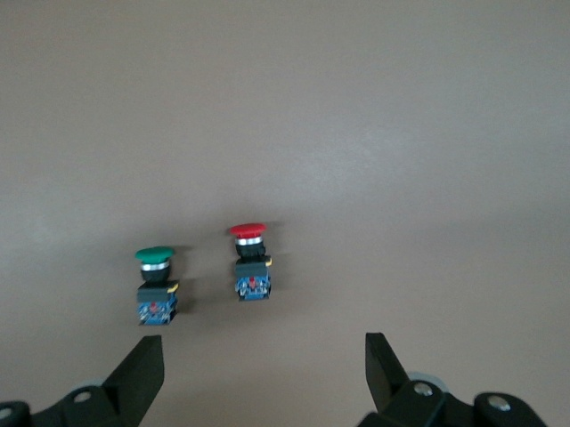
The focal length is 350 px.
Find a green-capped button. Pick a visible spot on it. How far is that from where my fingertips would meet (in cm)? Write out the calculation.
Where the fingertips would meet: at (264, 340), depth ≈ 16.4 cm
Green-capped button: at (151, 255), depth ≈ 35.4 cm
Forward = object depth - fingertip depth = 35.4 - 16.4 = 19.0 cm
Right of the fingertips ≈ -12.9 cm
Down from the fingertips ≈ -1.8 cm
Total distance = √(forward² + right² + down²) = √(19.0² + (-12.9)² + (-1.8)²) = 23.0 cm
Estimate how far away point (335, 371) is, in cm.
39.8
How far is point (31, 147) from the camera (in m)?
0.375
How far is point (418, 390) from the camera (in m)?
0.103
